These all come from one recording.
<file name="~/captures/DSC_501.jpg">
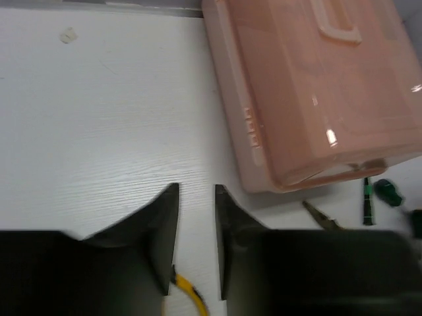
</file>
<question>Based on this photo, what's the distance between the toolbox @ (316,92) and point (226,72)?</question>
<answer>7 inches.</answer>
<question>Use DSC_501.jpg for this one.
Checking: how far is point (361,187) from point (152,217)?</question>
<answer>21 inches.</answer>
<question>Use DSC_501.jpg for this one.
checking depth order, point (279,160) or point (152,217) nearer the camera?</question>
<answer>Point (152,217).</answer>
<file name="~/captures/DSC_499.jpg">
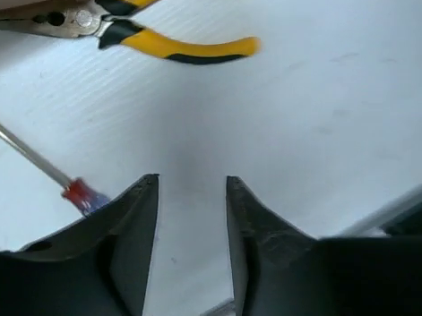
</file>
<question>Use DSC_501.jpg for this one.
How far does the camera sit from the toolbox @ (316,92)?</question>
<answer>11 inches.</answer>
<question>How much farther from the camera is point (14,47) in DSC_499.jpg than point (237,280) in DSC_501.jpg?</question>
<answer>6 inches.</answer>
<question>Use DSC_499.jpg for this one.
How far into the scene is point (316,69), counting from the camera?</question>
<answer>10 inches.</answer>
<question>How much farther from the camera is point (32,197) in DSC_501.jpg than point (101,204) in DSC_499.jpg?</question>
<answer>4 inches.</answer>
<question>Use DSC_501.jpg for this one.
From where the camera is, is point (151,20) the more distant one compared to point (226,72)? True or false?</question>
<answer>True.</answer>
